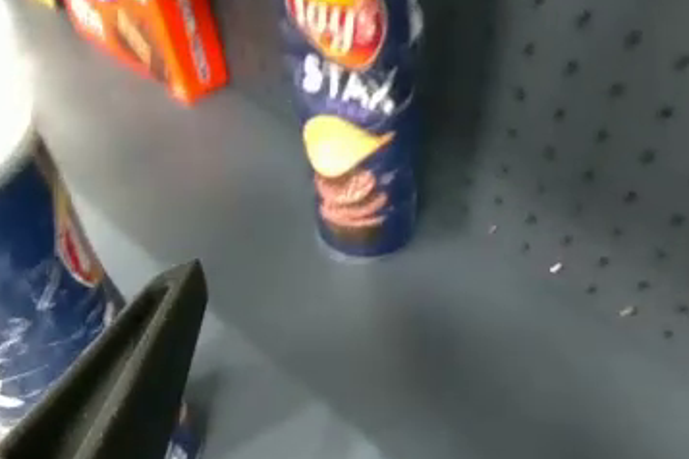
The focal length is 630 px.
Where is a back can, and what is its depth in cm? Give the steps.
Location: (354, 110)
Opposite edges: (300, 109), (415, 97)
Apparent size = √((415 − 300)² + (109 − 97)²) = 116 px
True size ≈ 5.9 cm
Depth = focal length × true size / apparent size = 630 × 5.9 / 116 = 32.0 cm
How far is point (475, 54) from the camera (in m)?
0.336
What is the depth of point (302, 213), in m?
0.441
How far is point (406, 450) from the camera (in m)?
0.342
